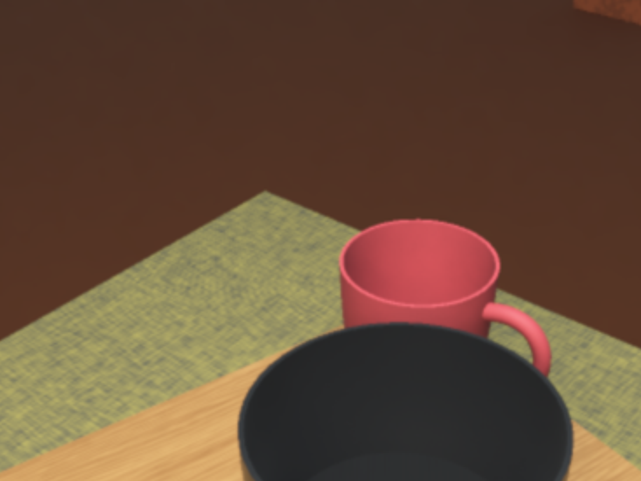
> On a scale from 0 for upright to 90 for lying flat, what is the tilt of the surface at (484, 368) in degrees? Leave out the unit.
3
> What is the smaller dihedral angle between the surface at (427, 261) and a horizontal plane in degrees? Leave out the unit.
87
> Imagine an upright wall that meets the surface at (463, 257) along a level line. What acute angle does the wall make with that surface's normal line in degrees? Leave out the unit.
88
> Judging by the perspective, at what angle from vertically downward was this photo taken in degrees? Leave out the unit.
58
